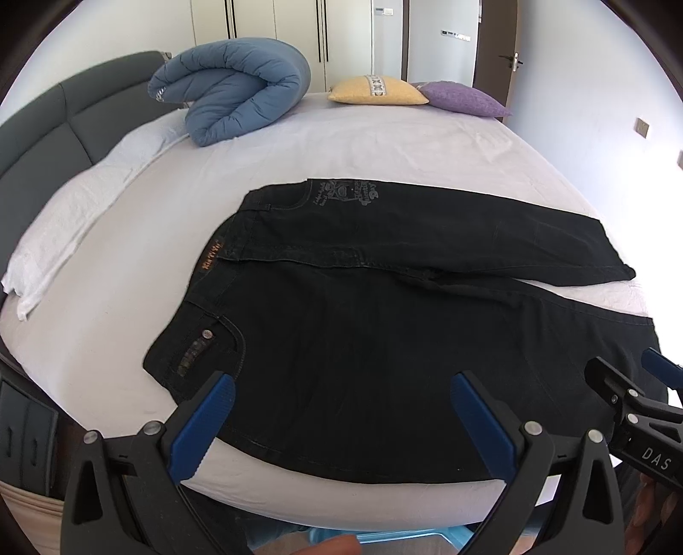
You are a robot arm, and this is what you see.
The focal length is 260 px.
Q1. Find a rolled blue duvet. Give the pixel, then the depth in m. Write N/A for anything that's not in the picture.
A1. 239,89, 0.69 metres

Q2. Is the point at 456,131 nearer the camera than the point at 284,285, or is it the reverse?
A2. point at 284,285

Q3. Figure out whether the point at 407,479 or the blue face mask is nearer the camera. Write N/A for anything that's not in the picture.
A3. N/A

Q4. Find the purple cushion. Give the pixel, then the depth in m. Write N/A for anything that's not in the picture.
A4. 462,98, 0.85 metres

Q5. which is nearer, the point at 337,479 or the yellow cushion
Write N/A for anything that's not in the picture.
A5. point at 337,479

